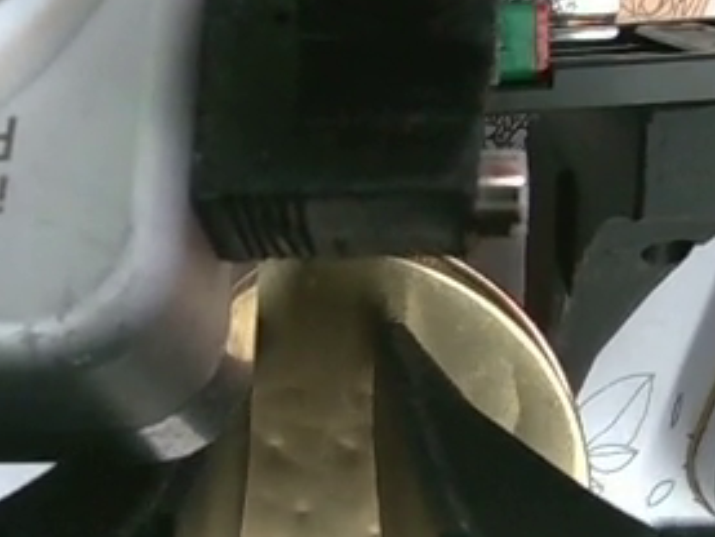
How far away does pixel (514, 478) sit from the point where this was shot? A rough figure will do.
0.09 metres
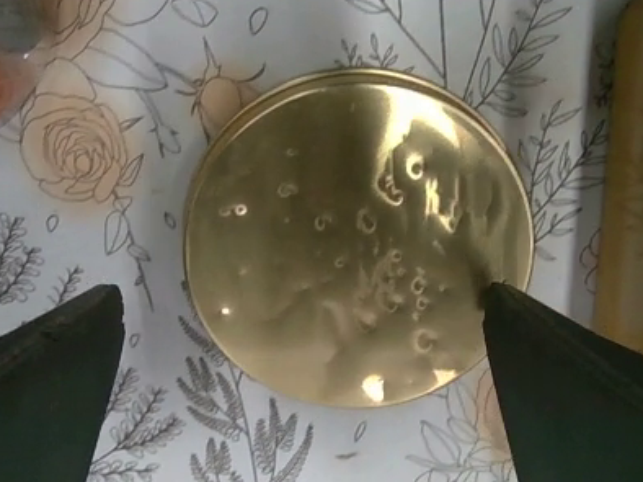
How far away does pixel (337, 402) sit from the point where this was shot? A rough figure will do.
0.16 metres
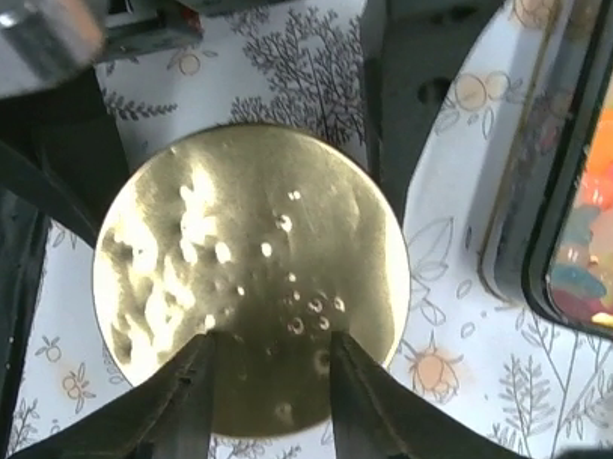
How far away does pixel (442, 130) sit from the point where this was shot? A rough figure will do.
0.22 metres
